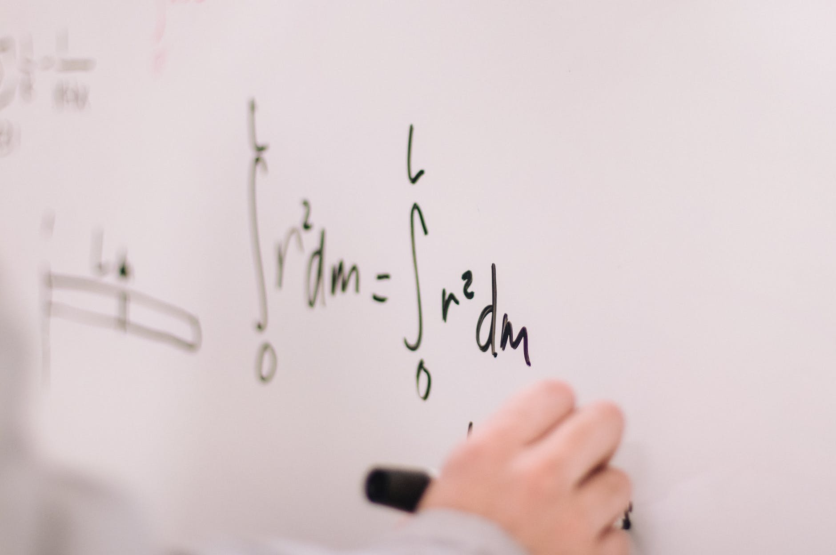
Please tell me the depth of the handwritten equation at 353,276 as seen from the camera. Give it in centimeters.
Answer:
Roughly 42.9 cm
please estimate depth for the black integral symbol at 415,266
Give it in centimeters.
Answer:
Roughly 40.8 cm
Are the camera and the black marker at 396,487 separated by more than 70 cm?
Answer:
No
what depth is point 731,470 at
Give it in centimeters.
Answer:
Roughly 34.1 cm
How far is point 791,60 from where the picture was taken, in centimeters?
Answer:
Roughly 32.7 cm
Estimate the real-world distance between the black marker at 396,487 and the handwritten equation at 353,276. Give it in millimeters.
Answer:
Roughly 132 mm
